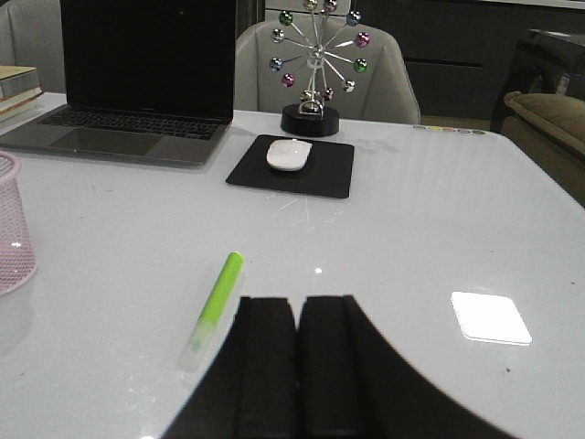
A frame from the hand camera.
Determine whether the surface at [537, 177] is positioned farther from the camera than the surface at [185, 273].
yes
What's the camera depth reading for the surface at [223, 60]? Roughly is fine.
~0.77 m
Tell me if the surface at [118, 225] is beyond 0.4 m from the camera.
yes
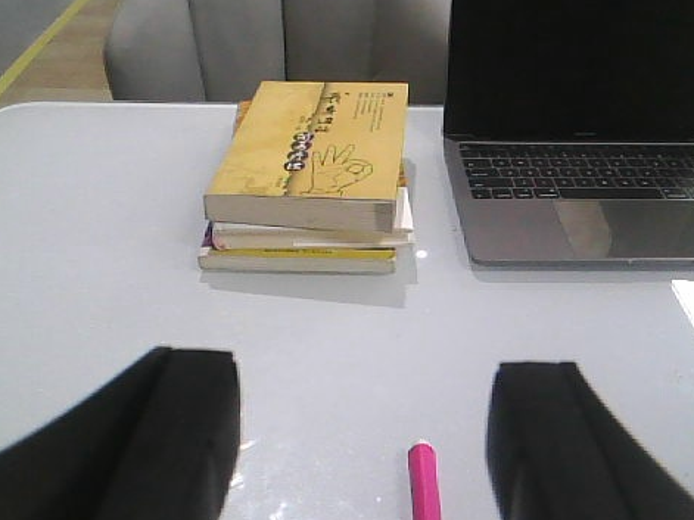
Determine whether the surface at [217, 49] is positioned farther from the camera than the surface at [401, 133].
yes
What's the camera depth reading for the surface at [264, 327]? Roughly is fine.
~0.52 m
Tell me if the surface at [669, 114] is beyond 0.3 m from the camera.
yes
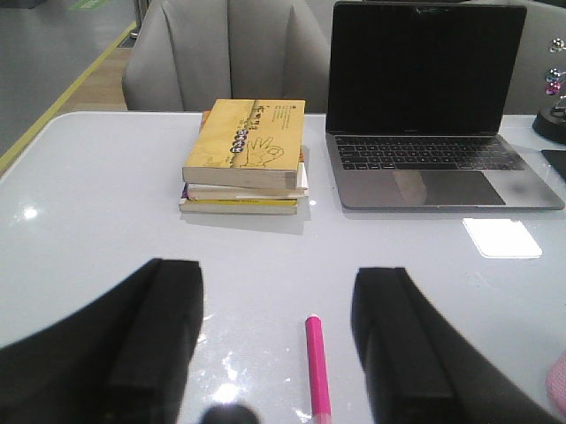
Determine whether the surface at [97, 215] is positioned farther from the camera than the surface at [108, 161].
no
What's the camera depth reading for the surface at [297, 353]? Roughly is fine.
~0.41 m
Tell me if the surface at [440, 185] is beyond 0.34 m from the camera.
yes
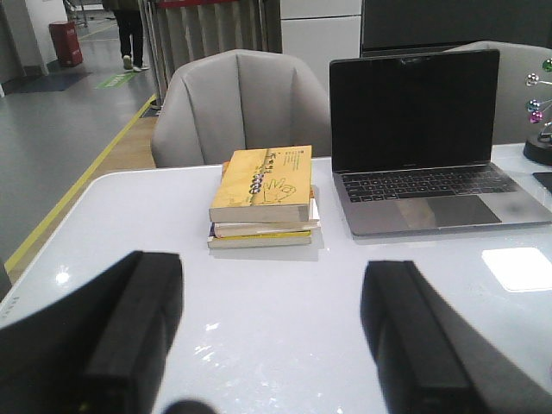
Determine whether the surface at [343, 367] is positioned farther from the camera than the surface at [507, 117].
no
What's the camera depth reading for the surface at [23, 302]? Roughly is fine.
~0.55 m
Tell me if the surface at [343, 241] is beyond 0.3 m from the camera.
yes
